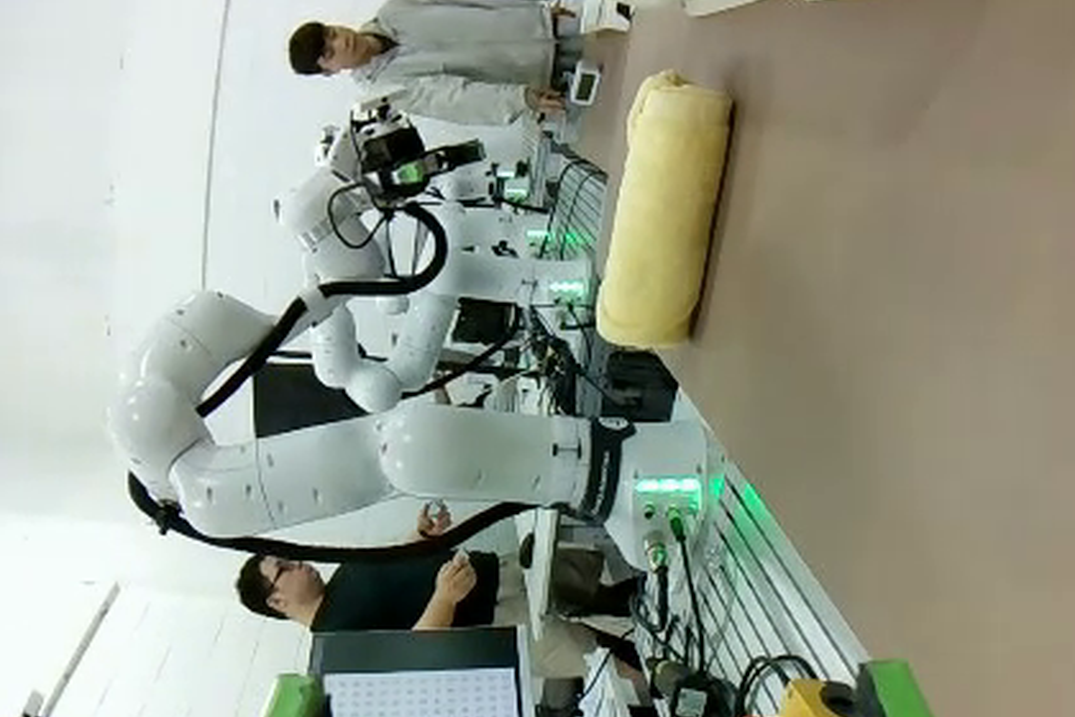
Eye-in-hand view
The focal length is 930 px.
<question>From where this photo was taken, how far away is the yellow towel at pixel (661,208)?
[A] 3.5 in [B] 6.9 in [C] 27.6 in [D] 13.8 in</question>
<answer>[C]</answer>
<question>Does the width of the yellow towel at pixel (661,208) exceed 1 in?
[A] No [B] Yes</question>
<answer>[B]</answer>
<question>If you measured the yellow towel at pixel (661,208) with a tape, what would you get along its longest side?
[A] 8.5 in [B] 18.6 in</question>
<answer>[A]</answer>
